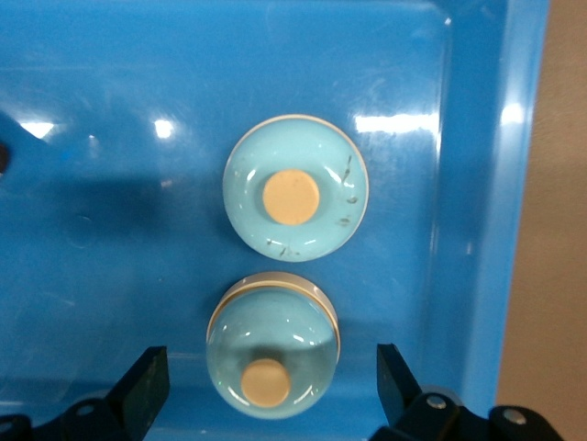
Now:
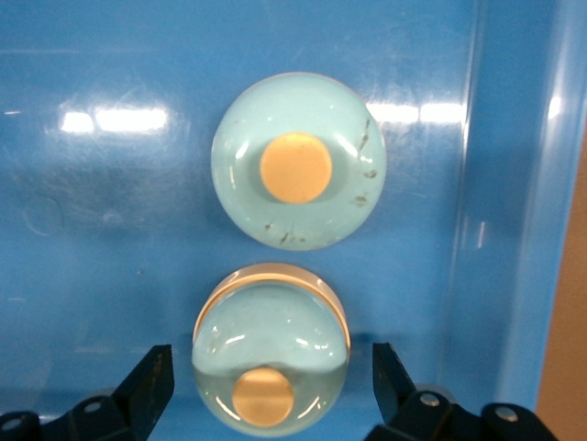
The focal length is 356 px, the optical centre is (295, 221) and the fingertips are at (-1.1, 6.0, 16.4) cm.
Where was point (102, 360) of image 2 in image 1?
[128, 354]
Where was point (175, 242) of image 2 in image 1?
[192, 252]
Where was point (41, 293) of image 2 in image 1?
[77, 297]
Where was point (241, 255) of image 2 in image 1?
[248, 265]
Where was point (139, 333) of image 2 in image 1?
[162, 331]
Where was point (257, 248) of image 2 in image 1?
[261, 258]
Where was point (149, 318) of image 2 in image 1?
[170, 318]
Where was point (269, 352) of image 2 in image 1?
[270, 347]
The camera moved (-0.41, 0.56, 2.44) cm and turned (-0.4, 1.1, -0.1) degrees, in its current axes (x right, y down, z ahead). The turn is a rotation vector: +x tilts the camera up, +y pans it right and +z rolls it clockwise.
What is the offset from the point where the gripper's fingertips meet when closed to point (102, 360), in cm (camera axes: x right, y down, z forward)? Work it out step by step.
In image 1: (128, 354)
Lens distortion: small
With the camera's turn undone = (128, 354) rotated by (0.4, -1.1, 0.1) degrees = (120, 352)
Shift in x = 120 - 102 = 18 px
Pixels from centre = 120 - 295 = -175 px
Depth = (focal length * move right - pixels from centre * move ahead) / shift = (356 * (-0.41) - (-175) * 2.44) / 18 = (-145.96 - (-427)) / 18 = 281.04 / 18 = 15.6 cm
Right of the camera = (x - centre x) * depth / focal length = (102 - 295) * 15.6 / 356 = -8.5 cm
Down from the camera = (y - centre y) * depth / focal length = (360 - 221) * 15.6 / 356 = 6.1 cm
From the fingertips = (right, down, depth) - fingertips = (-8.5, 6.1, 15.6) - (-1.1, 6.0, 16.4) = (-7.4, 0.1, -0.8) cm
Between the fingers? no
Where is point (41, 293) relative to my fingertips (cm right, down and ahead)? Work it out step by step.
In image 1: (77, 297)
Lens distortion: small
With the camera's turn undone = (77, 297) rotated by (0.4, -1.1, 0.1) degrees = (68, 295)
Shift in x = 68 - 41 = 27 px
Pixels from centre = 68 - 295 = -227 px
Depth = (focal length * move right - pixels from centre * move ahead) / shift = (356 * (-0.41) - (-227) * 2.44) / 27 = (-145.96 - (-553.88)) / 27 = 407.92 / 27 = 15.1 cm
Right of the camera = (x - centre x) * depth / focal length = (41 - 295) * 15.1 / 356 = -10.8 cm
Down from the camera = (y - centre y) * depth / focal length = (293 - 221) * 15.1 / 356 = 3.1 cm
From the fingertips = (right, down, depth) - fingertips = (-10.8, 3.1, 15.1) - (-1.1, 6.0, 16.4) = (-9.7, -2.9, -1.3) cm
Between the fingers? no
